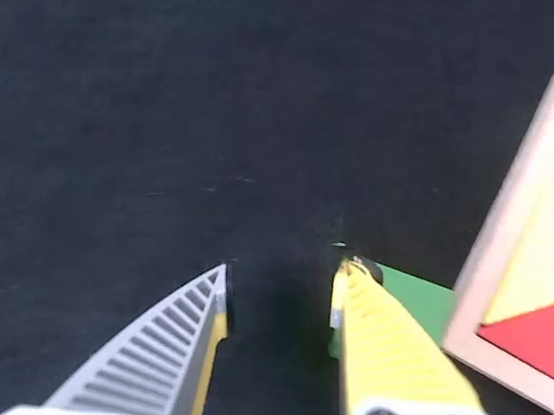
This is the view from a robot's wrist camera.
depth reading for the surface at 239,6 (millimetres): 171
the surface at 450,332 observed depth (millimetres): 163
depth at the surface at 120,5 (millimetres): 164
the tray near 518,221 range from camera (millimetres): 172
